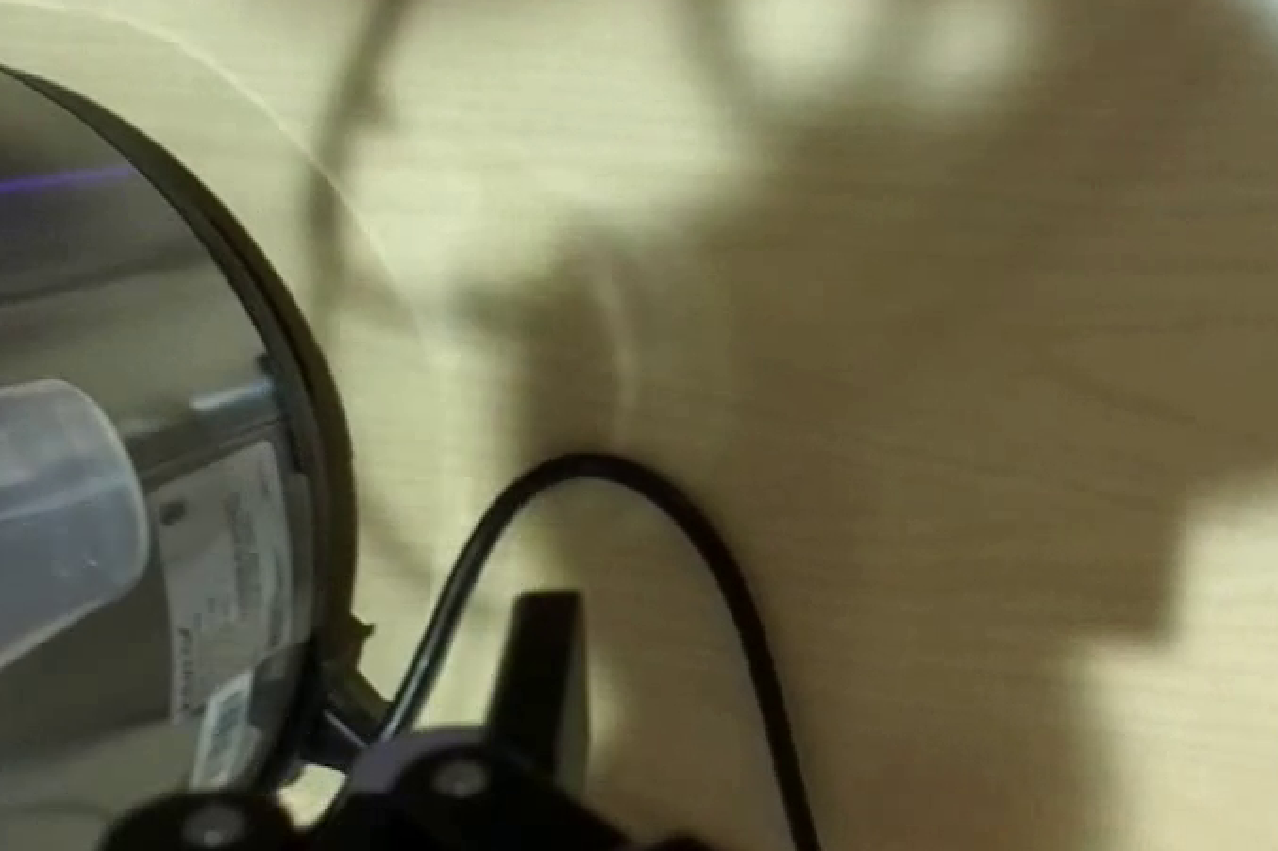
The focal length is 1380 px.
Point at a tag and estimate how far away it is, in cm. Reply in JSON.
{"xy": [219, 504], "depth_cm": 34.5}
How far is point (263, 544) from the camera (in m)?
0.363
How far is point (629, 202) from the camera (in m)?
0.389
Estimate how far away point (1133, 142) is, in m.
0.352
